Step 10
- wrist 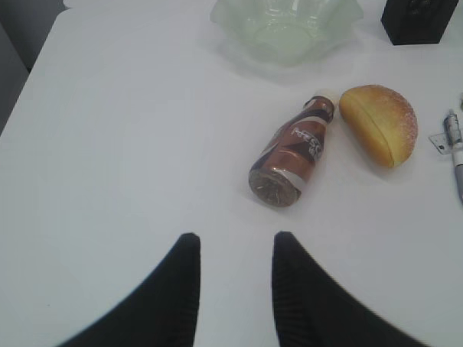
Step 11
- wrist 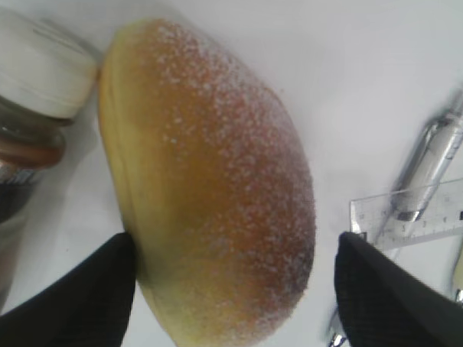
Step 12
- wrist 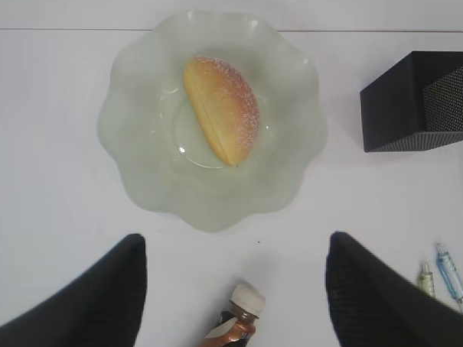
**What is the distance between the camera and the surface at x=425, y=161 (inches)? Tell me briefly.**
Somewhere near 17in.

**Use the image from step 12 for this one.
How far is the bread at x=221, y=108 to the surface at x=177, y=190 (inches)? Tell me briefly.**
That's roughly 4in.

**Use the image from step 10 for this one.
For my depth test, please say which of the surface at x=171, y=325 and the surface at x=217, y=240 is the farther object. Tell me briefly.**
The surface at x=217, y=240 is further away.

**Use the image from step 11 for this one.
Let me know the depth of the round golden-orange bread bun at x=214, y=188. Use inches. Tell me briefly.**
The camera is 4in from the round golden-orange bread bun at x=214, y=188.

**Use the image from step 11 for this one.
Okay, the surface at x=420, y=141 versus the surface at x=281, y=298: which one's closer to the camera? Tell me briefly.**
It's the surface at x=281, y=298.

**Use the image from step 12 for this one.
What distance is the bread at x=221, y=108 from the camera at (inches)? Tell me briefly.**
Roughly 14in from the viewpoint.

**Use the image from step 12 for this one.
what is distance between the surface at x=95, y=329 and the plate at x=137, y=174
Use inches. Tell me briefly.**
Estimated: 11in.

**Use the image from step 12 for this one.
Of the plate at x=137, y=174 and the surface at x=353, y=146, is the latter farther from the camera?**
Yes.

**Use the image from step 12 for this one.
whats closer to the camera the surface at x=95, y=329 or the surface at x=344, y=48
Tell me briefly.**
The surface at x=95, y=329.

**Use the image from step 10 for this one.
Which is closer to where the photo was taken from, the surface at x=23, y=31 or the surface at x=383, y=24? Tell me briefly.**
The closer one is the surface at x=383, y=24.

